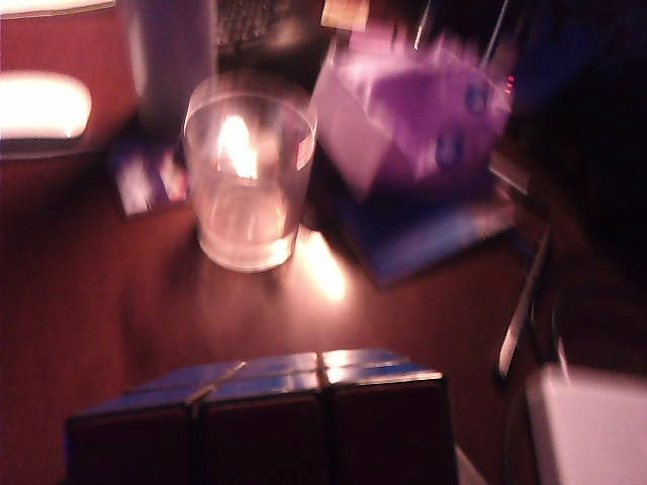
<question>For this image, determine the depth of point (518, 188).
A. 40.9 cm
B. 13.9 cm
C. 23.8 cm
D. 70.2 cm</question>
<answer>A</answer>
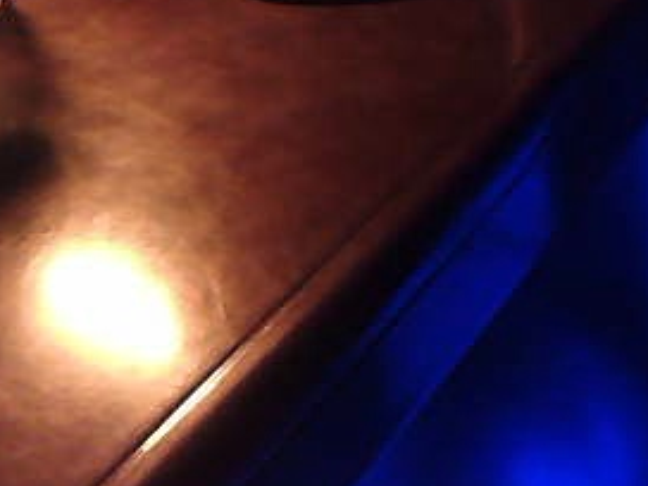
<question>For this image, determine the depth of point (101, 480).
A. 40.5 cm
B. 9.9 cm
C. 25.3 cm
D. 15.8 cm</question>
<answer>C</answer>
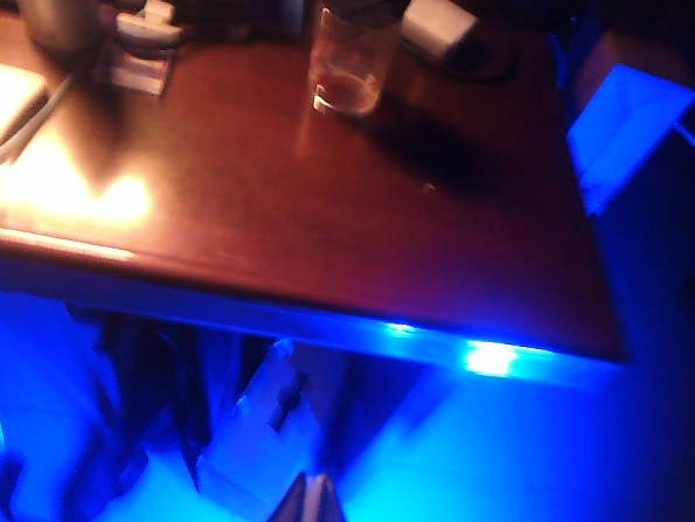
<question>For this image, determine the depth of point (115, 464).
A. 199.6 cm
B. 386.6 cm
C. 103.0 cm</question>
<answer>C</answer>
